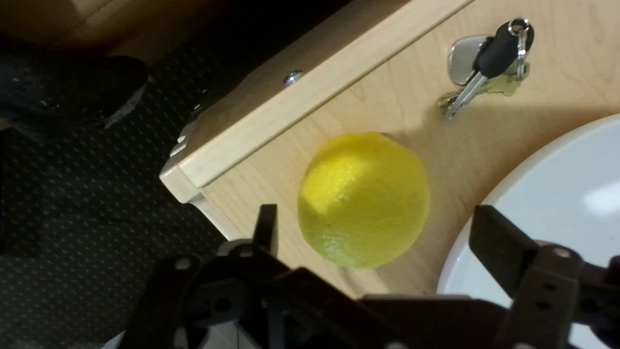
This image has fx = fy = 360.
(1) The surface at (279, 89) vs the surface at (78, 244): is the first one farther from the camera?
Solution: No.
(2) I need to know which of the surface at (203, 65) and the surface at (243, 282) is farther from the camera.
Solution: The surface at (203, 65).
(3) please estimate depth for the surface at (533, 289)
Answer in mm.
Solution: 90 mm.
